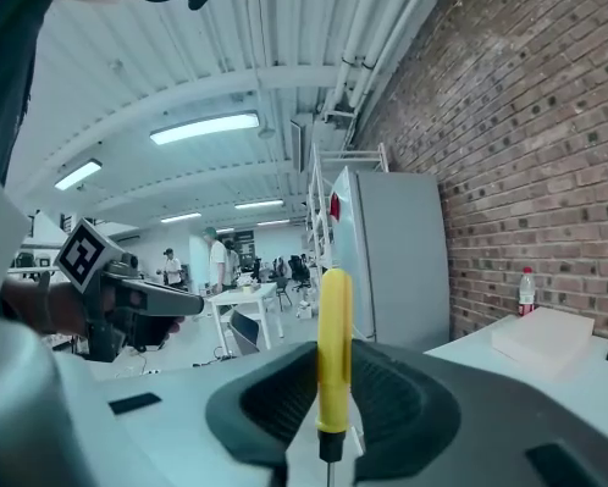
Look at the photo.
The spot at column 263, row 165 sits 3.44m from the camera.
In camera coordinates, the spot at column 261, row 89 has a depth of 1.50m.
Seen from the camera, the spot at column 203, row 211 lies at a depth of 4.58m.
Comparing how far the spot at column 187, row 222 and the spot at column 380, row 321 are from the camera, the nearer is the spot at column 380, row 321.
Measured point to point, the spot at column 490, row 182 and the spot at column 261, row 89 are 1.97m apart.
